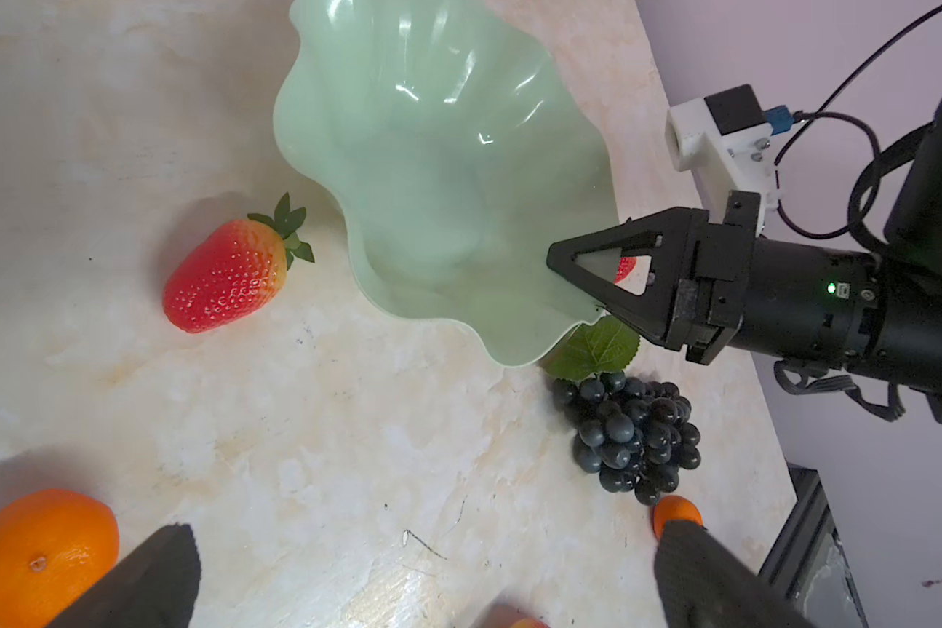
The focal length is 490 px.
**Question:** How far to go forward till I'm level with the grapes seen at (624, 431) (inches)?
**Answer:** Along the tool axis, the grapes seen at (624, 431) sits beyond the tool tip by 7.4in.

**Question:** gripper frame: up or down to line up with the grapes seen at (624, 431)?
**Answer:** To aim directly at the grapes seen at (624, 431), the end effector must shift, in its own frame, down.

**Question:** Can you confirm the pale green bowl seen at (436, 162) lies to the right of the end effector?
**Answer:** Yes.

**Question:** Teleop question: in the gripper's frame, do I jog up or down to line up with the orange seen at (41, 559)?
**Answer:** In the gripper's own frame, the vertical direction toward the orange seen at (41, 559) is down.

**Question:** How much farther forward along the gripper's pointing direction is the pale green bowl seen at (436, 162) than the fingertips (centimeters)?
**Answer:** The gripper's remaining advance to be level with the pale green bowl seen at (436, 162) is 27.9cm.

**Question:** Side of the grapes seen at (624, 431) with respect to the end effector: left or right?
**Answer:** The lateral correction needed for the grapes seen at (624, 431) is to the right.

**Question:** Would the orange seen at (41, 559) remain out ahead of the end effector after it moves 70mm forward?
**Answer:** No.

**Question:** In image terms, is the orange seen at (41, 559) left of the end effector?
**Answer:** Yes.

